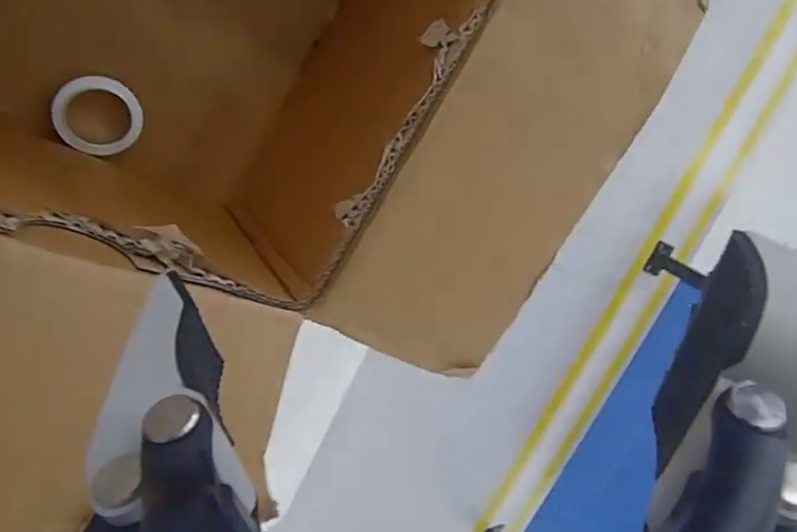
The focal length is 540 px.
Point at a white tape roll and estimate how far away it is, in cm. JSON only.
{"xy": [81, 85], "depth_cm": 30.9}
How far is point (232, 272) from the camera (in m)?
0.25
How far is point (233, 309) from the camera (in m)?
0.23
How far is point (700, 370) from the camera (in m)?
0.09
